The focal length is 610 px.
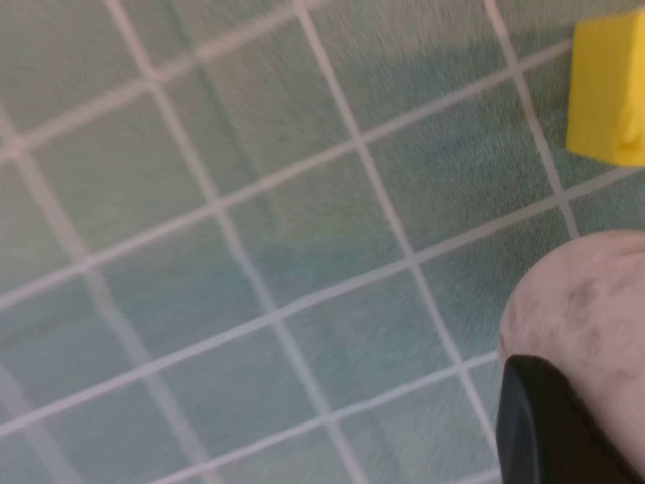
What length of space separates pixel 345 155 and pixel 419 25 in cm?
4.4

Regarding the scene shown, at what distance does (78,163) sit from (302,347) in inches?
3.70

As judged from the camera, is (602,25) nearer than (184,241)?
Yes

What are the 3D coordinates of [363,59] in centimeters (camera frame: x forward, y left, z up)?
(18.5, -1.2, 5.6)

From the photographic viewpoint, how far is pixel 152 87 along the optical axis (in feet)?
0.622

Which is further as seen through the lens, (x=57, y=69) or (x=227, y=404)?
(x=227, y=404)

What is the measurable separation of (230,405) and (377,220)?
8.3 centimetres

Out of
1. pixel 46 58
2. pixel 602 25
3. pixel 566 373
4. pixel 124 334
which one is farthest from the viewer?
pixel 124 334

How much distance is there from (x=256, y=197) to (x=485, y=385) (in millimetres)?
99

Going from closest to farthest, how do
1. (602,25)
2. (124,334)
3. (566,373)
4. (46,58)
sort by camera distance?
(566,373) → (602,25) → (46,58) → (124,334)

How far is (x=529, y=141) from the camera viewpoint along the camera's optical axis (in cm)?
18.9

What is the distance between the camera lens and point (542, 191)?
0.192 metres

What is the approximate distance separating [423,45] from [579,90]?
0.151 feet

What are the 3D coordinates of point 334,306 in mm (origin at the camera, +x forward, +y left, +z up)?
(204, -3, -20)

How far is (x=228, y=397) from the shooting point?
0.214 metres

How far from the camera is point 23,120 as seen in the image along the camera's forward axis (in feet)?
0.636

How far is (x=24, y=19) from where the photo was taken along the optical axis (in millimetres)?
186

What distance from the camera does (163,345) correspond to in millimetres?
210

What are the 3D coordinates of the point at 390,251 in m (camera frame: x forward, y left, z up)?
(0.199, -0.022, -0.001)

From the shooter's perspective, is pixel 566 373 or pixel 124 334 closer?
pixel 566 373

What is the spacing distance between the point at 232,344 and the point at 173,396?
0.029 m

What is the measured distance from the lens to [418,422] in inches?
8.37

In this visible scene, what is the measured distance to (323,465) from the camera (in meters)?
0.218
